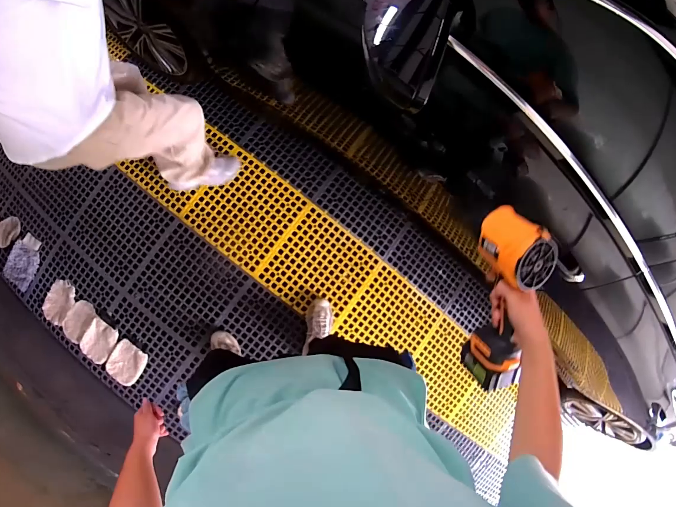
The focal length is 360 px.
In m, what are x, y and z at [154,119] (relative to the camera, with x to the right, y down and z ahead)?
(-0.450, -0.340, 0.776)

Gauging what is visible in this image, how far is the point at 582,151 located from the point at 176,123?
1.386m

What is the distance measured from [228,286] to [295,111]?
790 mm

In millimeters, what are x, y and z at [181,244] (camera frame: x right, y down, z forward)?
(-653, -40, 1415)

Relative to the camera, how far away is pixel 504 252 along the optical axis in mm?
496

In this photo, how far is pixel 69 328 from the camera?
4.130ft

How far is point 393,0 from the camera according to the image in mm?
635

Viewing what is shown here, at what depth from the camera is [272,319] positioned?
4.915 ft

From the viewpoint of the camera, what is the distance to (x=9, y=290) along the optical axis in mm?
1227

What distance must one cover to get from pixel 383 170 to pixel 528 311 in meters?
1.129

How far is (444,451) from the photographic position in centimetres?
36.1

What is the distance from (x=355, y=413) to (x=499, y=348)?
12.62 inches

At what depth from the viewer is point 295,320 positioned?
1.531 meters

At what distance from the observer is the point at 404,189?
1.534 meters

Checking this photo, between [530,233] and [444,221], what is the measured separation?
3.503ft

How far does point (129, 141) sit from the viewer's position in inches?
29.14

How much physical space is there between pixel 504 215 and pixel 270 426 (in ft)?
1.466

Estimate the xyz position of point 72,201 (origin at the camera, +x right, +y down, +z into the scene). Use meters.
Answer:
(-1.193, -0.243, 1.309)
